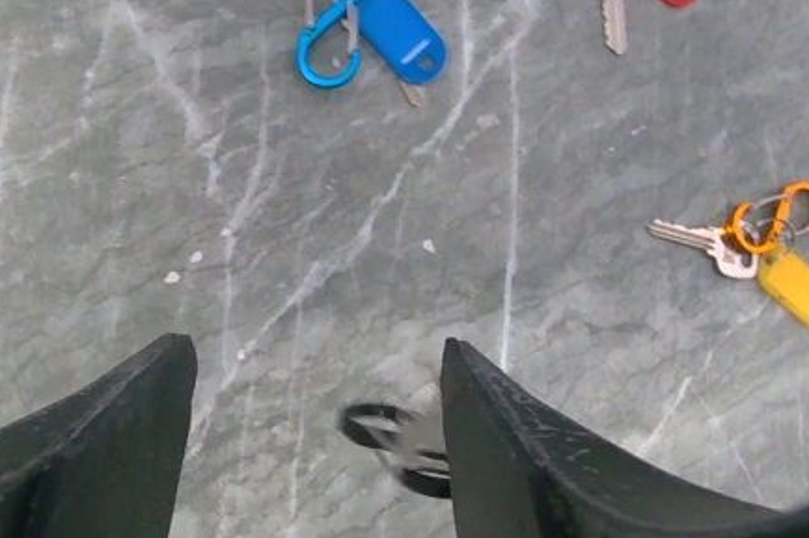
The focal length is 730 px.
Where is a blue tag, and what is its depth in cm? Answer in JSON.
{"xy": [396, 28], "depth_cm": 26.7}
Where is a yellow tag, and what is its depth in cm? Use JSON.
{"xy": [789, 280], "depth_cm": 30.8}
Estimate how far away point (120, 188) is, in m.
0.246
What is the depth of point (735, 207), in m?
0.307
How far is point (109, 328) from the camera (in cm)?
24.3
